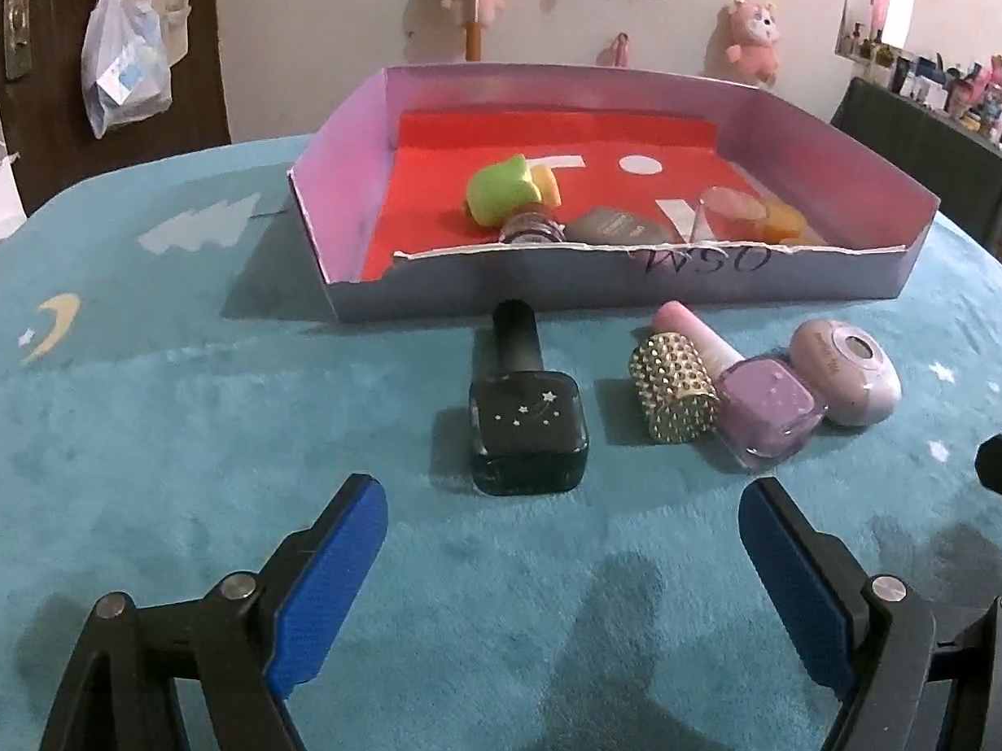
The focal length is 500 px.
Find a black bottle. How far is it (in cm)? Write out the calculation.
Pixel: (525, 412)
Edges: (470, 399), (579, 395)
Size in pixels = sqrt((579 - 470)^2 + (399 - 395)^2) = 109 px
Actual size: about 3.3 cm
Depth = focal length * actual size / size in pixels = 500 * 3.3 / 109 = 15.1 cm
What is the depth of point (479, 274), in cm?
18.3
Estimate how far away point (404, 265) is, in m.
0.17
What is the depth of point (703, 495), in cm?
15.1
